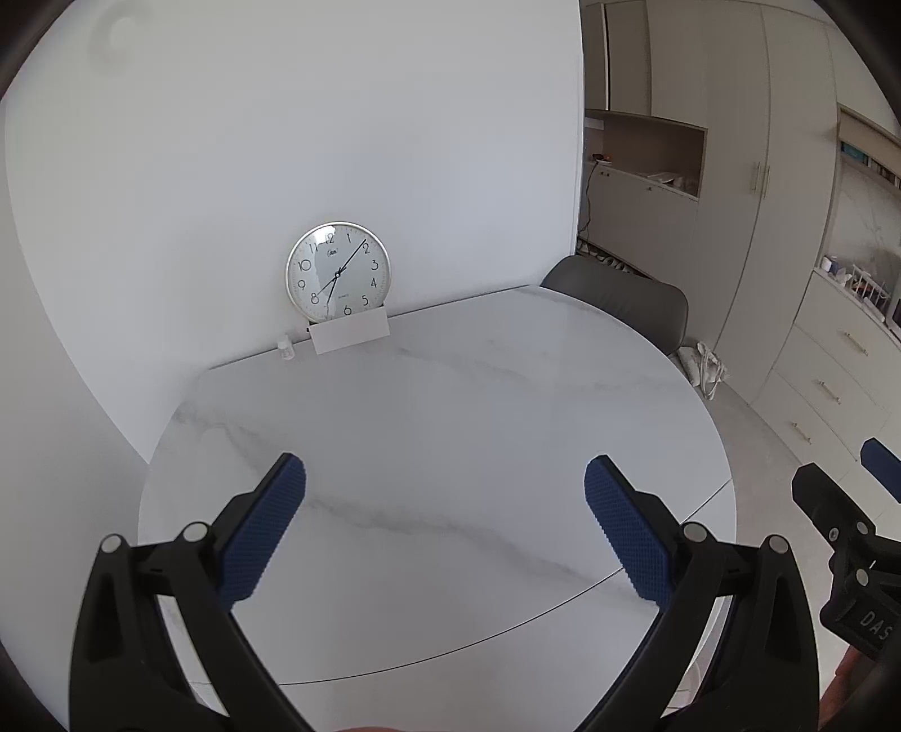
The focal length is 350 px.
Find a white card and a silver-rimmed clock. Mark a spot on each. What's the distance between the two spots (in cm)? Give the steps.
White card: pixel (350, 334), depth ≈ 81.9 cm
Silver-rimmed clock: pixel (338, 273), depth ≈ 77.8 cm
Gap across the image ≈ 14.3 cm
Depth gap = 81.9 - 77.8 = 4.1 cm
Distance = √(gap across the image² + depth gap²) = √(14.3² + 4.1²) = 14.9 cm
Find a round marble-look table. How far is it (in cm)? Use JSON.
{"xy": [450, 405], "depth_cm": 65.2}
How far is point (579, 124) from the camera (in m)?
0.732
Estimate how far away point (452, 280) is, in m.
0.930
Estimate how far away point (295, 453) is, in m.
0.579
